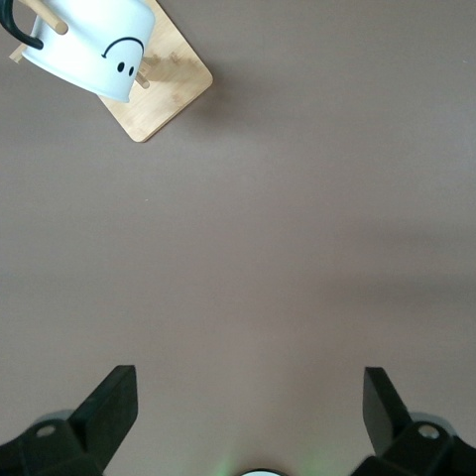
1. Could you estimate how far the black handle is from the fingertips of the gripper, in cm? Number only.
32.3
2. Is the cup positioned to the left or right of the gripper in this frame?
left
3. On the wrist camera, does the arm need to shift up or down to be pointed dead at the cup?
up
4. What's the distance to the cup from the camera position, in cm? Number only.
31.7
